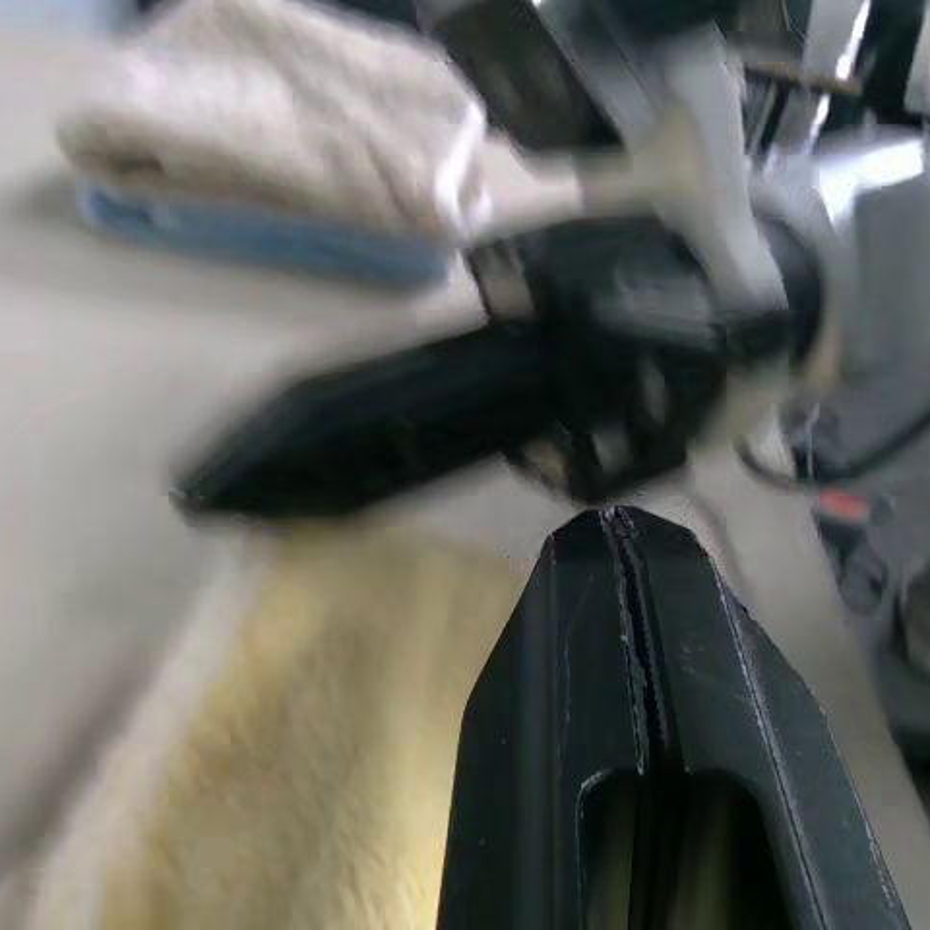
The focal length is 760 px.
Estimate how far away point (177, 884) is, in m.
0.12
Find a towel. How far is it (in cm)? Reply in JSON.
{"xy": [293, 107], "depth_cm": 32.5}
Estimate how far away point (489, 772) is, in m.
0.06
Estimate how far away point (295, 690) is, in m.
0.15
